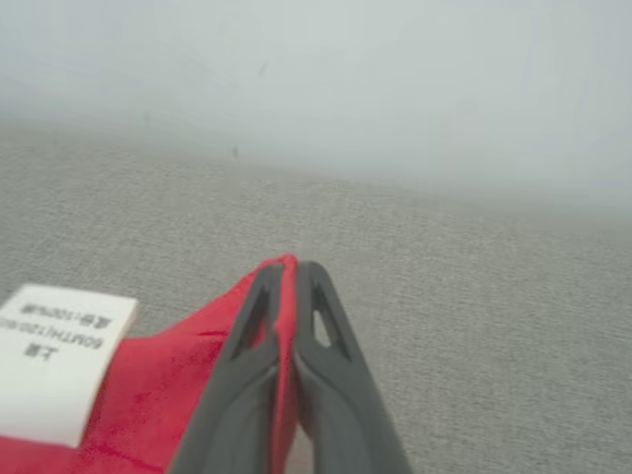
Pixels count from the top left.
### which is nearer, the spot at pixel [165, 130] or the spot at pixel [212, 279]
spot at pixel [212, 279]

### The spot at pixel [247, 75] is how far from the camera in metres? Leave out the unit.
0.494

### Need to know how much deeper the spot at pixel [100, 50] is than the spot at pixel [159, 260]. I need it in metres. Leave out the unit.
0.194

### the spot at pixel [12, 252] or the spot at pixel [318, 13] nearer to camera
spot at pixel [12, 252]

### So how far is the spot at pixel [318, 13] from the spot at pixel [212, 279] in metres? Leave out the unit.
0.260

